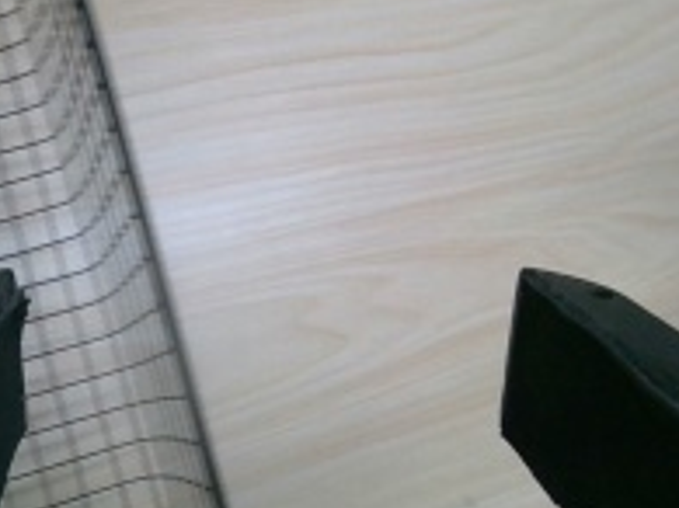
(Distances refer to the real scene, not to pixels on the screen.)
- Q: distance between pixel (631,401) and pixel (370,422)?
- Around 269 millimetres, point to point.
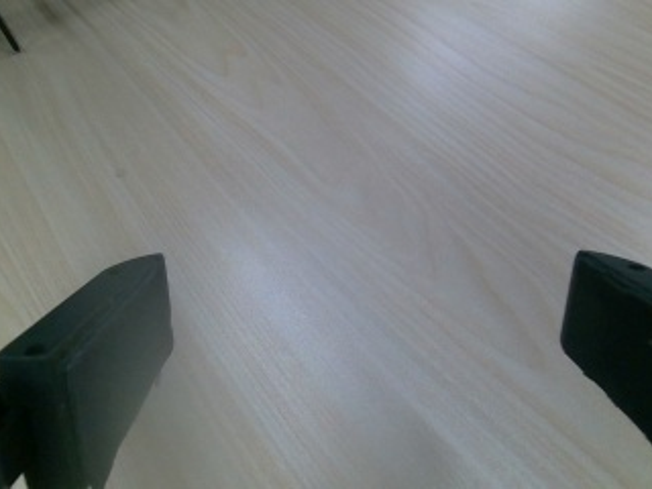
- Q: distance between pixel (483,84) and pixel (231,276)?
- Around 191 millimetres, point to point.
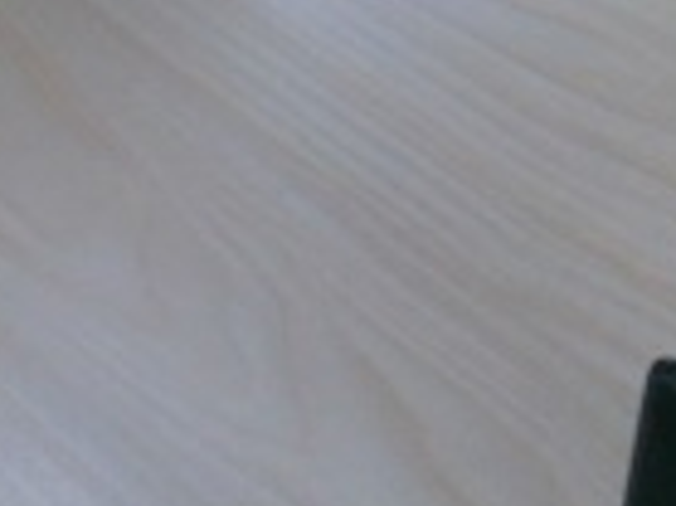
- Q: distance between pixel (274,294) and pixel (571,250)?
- Around 65 millimetres, point to point.
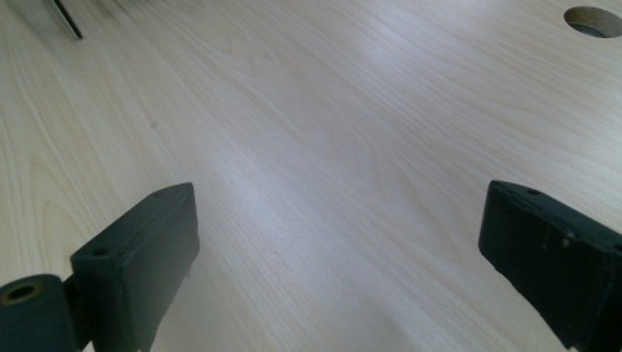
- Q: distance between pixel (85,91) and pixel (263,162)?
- Around 167 millimetres, point to point.
